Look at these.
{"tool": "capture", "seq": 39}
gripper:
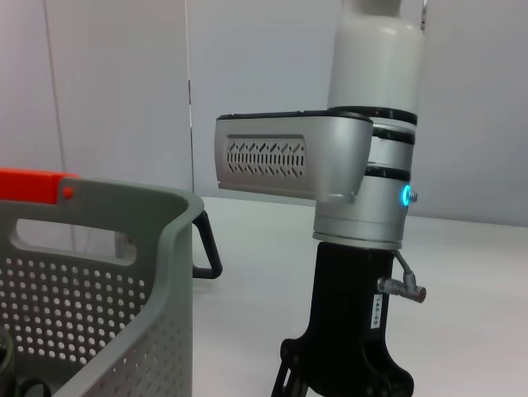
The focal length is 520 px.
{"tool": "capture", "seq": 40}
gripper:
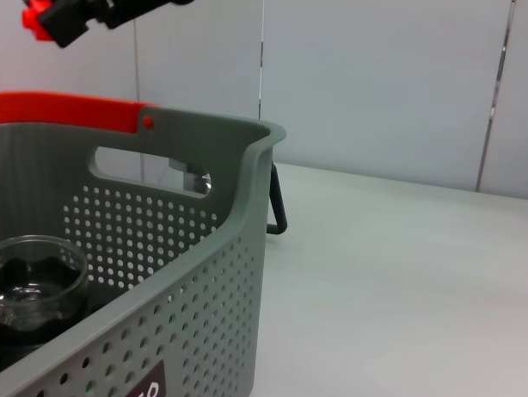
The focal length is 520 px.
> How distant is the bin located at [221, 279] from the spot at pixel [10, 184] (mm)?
Around 237mm.
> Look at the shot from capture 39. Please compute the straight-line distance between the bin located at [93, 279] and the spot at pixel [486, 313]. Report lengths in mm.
Just about 422mm.
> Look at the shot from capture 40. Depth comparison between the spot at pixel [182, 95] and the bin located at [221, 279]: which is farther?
The spot at pixel [182, 95].
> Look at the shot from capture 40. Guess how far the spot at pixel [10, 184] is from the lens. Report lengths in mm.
Around 423mm.
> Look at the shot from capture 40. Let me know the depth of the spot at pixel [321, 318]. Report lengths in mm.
478mm from the camera.
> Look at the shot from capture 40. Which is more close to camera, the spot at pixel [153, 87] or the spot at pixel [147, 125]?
Looks like the spot at pixel [147, 125].
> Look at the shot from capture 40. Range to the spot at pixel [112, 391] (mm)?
Roughly 205mm from the viewpoint.
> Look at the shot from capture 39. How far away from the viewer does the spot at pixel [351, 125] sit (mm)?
The depth is 294mm.
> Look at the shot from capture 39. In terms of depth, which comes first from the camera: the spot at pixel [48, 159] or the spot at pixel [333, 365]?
The nearer one is the spot at pixel [333, 365].
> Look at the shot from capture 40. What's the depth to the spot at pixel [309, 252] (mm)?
Roughly 610mm.
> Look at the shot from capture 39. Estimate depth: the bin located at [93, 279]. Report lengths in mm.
Depth: 408mm.
